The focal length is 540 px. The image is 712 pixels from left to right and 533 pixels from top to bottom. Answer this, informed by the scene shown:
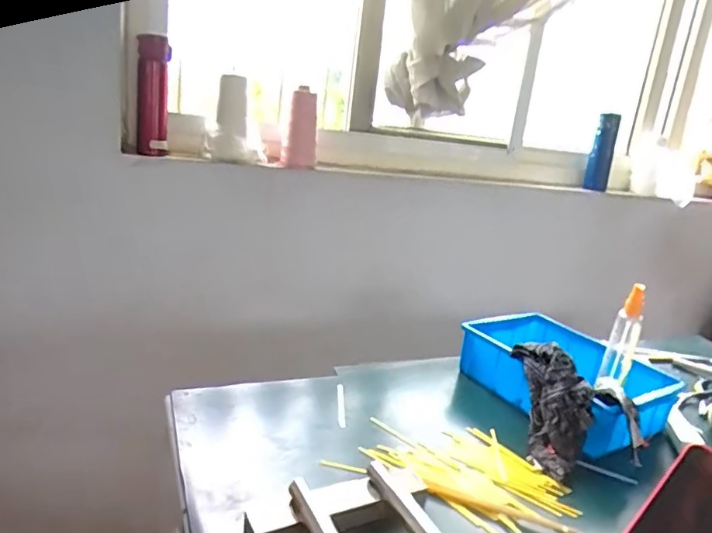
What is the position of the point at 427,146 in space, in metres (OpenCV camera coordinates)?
(0.178, -0.298, 1.343)

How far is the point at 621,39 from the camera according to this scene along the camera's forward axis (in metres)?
1.548

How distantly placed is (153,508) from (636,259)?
1531 mm

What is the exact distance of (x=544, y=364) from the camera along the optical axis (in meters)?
0.758

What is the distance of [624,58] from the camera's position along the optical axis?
1562mm

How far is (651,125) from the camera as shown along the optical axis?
1.622m

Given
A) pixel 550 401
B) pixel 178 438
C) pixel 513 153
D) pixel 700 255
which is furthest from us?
pixel 700 255

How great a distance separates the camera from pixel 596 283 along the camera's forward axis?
1.716 m

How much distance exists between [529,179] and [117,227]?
1.087 m

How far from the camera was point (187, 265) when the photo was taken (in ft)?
4.206

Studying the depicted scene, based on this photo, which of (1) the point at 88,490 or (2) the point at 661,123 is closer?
(1) the point at 88,490

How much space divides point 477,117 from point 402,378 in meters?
0.806

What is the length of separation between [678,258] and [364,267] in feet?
3.361

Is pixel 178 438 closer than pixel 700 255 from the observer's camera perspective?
Yes

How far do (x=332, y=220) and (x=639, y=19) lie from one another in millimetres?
1088

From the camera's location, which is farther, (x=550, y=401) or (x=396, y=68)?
(x=396, y=68)

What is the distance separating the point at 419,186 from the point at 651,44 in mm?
857

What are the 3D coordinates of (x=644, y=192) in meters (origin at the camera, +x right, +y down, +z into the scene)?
(0.858, -0.220, 1.607)

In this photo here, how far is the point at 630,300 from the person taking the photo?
75.8 cm

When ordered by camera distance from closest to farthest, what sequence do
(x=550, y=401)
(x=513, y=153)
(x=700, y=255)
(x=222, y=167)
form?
(x=550, y=401)
(x=222, y=167)
(x=513, y=153)
(x=700, y=255)

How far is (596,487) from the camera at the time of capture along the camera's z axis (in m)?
0.669

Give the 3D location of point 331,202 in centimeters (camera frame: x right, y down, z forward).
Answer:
(-5.7, -14.8, 125.2)

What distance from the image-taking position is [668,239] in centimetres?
167.6
